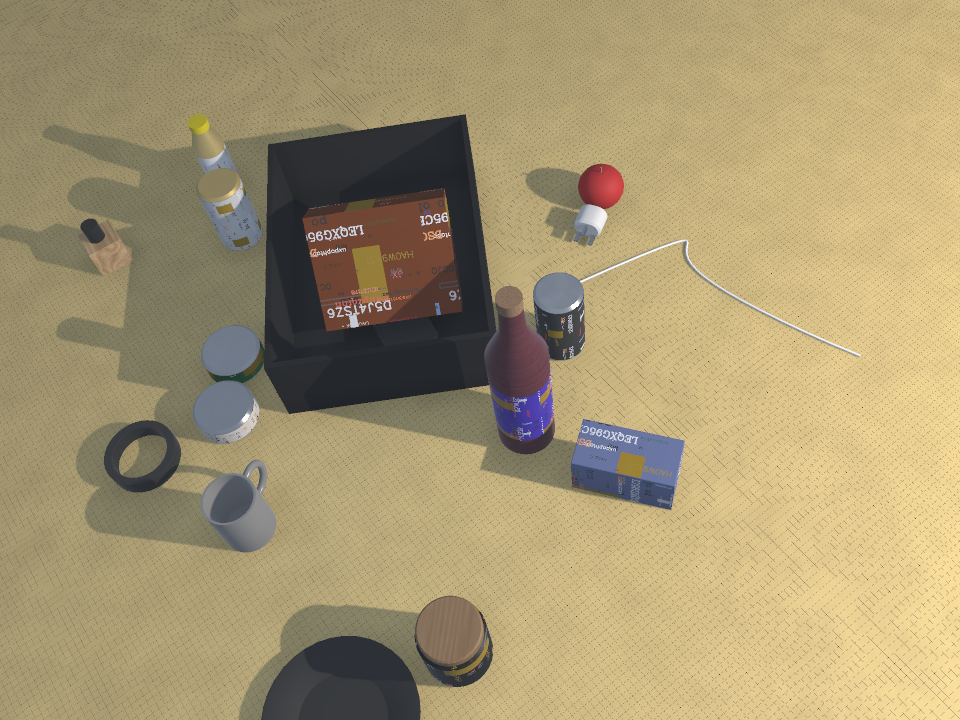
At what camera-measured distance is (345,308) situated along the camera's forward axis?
136.4cm

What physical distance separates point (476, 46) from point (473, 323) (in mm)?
587

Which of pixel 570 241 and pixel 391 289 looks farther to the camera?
pixel 570 241

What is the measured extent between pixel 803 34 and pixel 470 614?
114.5cm

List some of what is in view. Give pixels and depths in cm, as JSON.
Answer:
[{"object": "cube", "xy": [107, 250], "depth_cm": 149.3}, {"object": "can", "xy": [229, 209], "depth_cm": 144.0}]

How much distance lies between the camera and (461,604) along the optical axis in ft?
3.576

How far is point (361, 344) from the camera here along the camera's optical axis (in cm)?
140.2

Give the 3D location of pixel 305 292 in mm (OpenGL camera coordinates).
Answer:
(-260, 101, -1463)

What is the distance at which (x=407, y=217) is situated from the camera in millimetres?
1320

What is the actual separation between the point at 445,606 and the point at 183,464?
0.456 meters

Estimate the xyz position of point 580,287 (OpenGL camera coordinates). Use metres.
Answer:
(0.130, 0.094, -1.269)

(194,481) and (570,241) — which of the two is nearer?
(194,481)

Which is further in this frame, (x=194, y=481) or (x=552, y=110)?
(x=552, y=110)

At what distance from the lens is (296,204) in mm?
1558

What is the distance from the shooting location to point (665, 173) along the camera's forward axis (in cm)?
151.7

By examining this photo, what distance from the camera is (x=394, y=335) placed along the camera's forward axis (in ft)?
4.575

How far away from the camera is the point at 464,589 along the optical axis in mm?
1198

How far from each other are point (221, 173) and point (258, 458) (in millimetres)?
433
